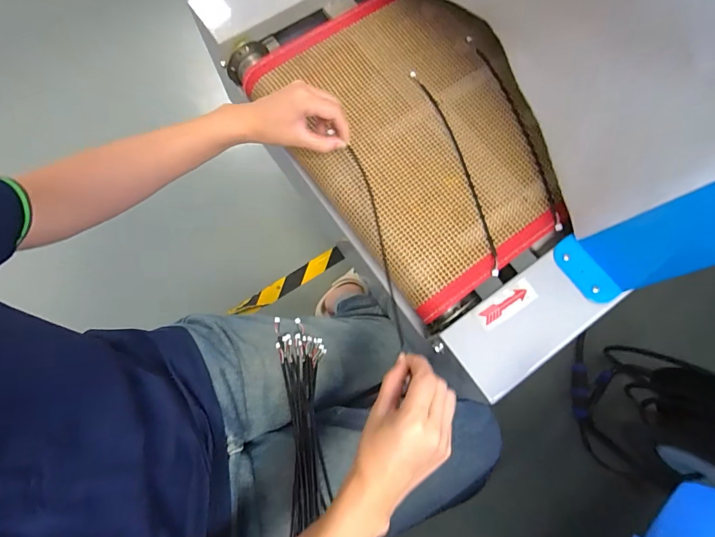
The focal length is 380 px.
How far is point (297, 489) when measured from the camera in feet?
1.392

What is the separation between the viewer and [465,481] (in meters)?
0.436

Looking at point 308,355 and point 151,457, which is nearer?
point 151,457

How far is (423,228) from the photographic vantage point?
444 mm

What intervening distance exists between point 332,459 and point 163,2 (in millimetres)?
2027

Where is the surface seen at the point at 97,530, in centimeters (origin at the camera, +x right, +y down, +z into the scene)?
(-17.6, 17.7, 25.8)

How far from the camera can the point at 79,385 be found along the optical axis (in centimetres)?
28.7

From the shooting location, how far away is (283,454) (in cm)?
44.9

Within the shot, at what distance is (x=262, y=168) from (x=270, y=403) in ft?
2.581

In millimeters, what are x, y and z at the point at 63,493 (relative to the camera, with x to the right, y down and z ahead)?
(-192, 147, 250)

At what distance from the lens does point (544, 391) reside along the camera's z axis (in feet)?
2.941

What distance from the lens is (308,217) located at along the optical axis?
1152 millimetres

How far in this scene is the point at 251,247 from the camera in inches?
46.68

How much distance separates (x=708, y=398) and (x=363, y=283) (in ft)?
2.370

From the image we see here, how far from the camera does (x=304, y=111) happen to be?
0.382 meters

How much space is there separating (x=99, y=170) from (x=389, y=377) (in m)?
0.337

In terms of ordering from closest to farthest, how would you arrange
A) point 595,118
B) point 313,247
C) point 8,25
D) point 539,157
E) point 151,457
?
point 151,457
point 595,118
point 539,157
point 313,247
point 8,25

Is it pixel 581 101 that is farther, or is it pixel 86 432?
pixel 581 101

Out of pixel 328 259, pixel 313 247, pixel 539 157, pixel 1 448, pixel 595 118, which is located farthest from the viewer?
pixel 313 247

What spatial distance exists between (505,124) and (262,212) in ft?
2.707

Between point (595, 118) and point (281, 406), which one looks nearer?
point (595, 118)

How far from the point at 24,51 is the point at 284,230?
1.435 metres

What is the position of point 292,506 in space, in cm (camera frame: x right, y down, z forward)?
(-7.1, 26.0, 41.7)
